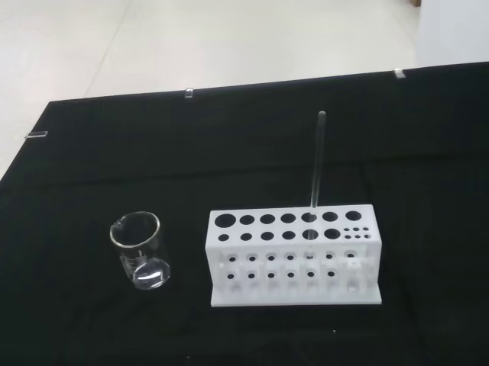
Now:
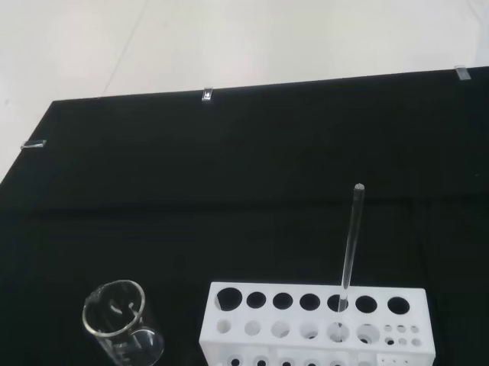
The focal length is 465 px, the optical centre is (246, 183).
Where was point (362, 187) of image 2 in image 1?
[324, 113]
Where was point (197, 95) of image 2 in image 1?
[180, 94]
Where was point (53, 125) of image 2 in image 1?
[53, 119]
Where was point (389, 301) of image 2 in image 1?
[346, 213]
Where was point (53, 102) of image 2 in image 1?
[49, 102]
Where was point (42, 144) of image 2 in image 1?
[44, 134]
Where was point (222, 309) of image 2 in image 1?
[221, 226]
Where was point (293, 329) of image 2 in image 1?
[277, 235]
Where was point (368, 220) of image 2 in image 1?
[329, 177]
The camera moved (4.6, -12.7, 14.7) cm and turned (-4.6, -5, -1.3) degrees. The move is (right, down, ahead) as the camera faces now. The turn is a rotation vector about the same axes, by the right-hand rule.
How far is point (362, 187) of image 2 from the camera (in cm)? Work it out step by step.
In image 1: (324, 113)
Lens distortion: small
Corrected for the turn = (324, 113) rotated by (4.6, 5, 1.3) degrees = (370, 75)
Parallax in y = 75 − 187 = -112 px
Pixels from centre = 75 − 183 = -108 px
Depth = (focal length × move down − pixels from centre × move ahead) / parallax = (465 × (-12.7) − (-108) × 14.7) / (-112) = (-5905.5 − (-1587.6)) / (-112) = -4317.9 / (-112) = 38.6 cm
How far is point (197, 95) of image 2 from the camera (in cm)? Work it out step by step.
In image 1: (180, 94)
Lens distortion: small
Corrected for the turn = (180, 94) rotated by (4.6, 5, 1.3) degrees = (223, 54)
Parallax in y = 54 − 95 = -41 px
Pixels from centre = 54 − 183 = -129 px
Depth = (focal length × move down − pixels from centre × move ahead) / parallax = (465 × (-12.7) − (-129) × 14.7) / (-41) = (-5905.5 − (-1896.3)) / (-41) = -4009.2 / (-41) = 97.8 cm
